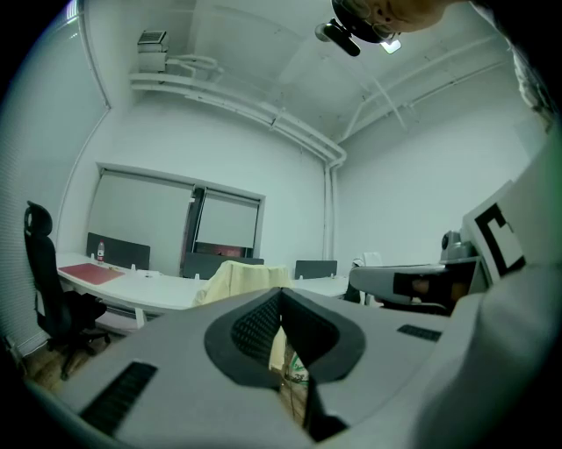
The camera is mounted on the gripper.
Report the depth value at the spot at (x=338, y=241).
Depth: 2.05m.
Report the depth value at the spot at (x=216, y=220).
Depth: 1.46m.
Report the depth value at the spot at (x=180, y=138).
Depth: 1.18m.
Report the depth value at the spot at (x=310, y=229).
Depth: 1.89m.
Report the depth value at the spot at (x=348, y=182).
Depth: 2.10m.
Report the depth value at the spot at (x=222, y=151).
Depth: 1.42m.
